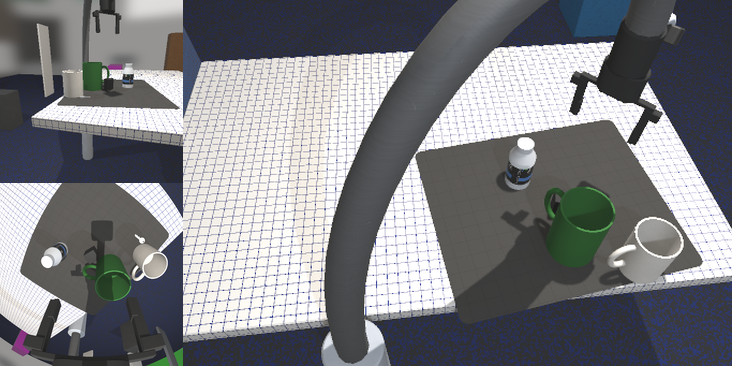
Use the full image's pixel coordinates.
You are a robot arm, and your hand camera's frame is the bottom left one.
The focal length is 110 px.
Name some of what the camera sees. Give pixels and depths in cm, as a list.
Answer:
- bottle [54,255]: 25.6 cm
- mug [110,281]: 35.1 cm
- block [91,255]: 28.9 cm
- key [140,239]: 29.9 cm

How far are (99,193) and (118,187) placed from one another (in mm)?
58

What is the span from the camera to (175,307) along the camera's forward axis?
136.0 cm

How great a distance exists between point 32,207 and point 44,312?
1.452 feet

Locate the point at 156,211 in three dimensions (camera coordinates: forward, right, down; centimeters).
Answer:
(25.5, 18.9, -18.9)

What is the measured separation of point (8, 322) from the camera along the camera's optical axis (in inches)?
73.72

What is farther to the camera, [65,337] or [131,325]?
[65,337]

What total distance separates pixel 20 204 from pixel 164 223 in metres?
0.470

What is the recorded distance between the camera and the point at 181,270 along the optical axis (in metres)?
1.062

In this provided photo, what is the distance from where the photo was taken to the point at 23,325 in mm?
573

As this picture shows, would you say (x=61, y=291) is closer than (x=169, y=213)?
No

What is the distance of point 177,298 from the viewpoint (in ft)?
4.169

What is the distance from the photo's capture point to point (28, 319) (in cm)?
53.3

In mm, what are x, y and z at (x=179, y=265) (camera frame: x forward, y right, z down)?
(1036, 1056, -110)

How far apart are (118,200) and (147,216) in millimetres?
98

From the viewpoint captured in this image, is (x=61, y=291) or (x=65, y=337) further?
(x=65, y=337)

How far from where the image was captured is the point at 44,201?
0.265 meters

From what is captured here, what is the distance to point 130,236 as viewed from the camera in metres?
0.300
